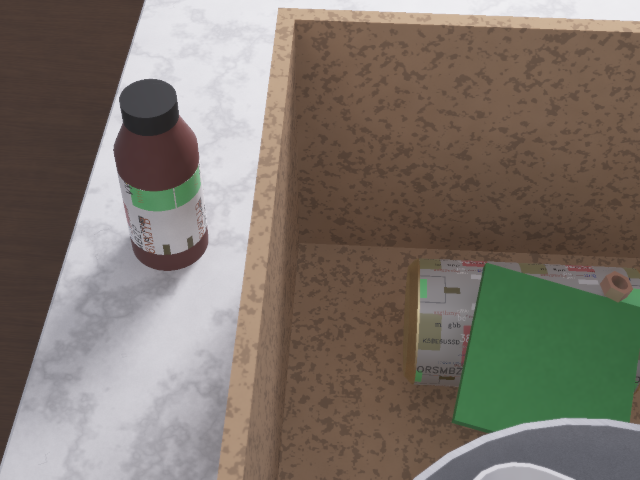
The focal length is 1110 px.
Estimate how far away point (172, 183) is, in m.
0.598
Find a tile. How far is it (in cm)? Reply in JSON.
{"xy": [545, 354], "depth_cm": 52.8}
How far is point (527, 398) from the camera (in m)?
0.518
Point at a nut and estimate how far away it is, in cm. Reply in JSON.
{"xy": [616, 286], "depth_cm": 55.1}
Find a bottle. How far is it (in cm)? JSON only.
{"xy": [160, 178], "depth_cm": 59.2}
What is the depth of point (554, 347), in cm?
53.0
